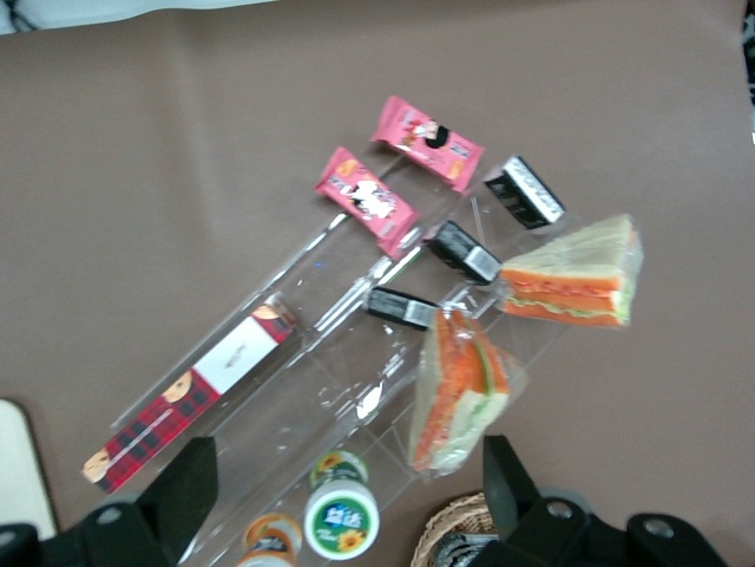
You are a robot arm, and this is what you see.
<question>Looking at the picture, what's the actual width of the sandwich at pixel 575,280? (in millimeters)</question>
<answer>110mm</answer>
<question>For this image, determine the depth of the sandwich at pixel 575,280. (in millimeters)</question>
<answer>356mm</answer>
